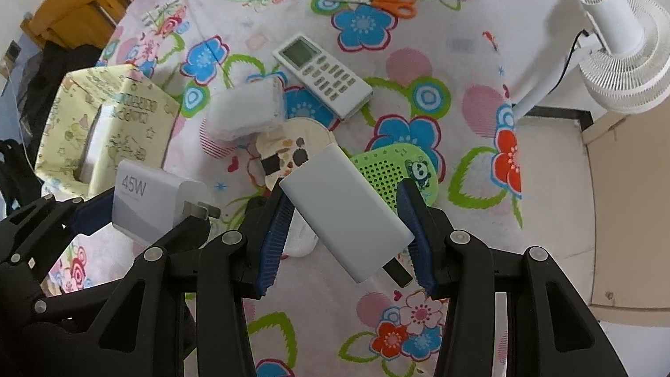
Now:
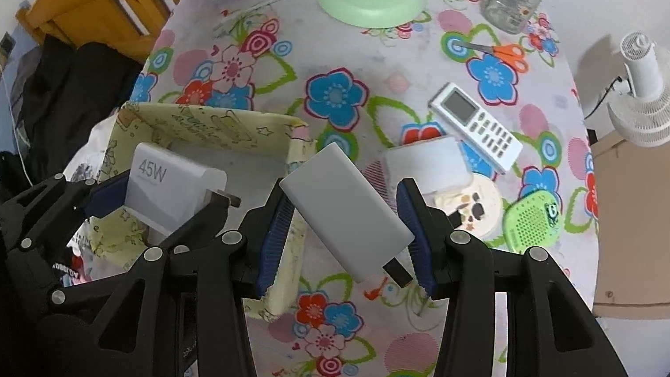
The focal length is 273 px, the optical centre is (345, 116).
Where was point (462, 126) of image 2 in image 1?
[296, 70]
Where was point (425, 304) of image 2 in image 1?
hidden
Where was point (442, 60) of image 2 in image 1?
[307, 16]
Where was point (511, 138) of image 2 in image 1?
[355, 80]
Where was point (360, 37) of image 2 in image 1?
[239, 9]
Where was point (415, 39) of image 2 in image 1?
[286, 2]
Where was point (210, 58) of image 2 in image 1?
[138, 43]
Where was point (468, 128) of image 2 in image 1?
[301, 72]
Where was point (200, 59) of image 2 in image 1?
[133, 44]
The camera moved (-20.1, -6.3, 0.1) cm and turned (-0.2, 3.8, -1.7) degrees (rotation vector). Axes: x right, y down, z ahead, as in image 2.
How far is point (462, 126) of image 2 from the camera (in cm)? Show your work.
Same point in image 1: (296, 70)
Lens distortion: too large to triangulate
Depth: about 28.3 cm
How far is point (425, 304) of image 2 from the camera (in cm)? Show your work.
Same point in image 1: hidden, so can't triangulate
Depth: about 21.9 cm
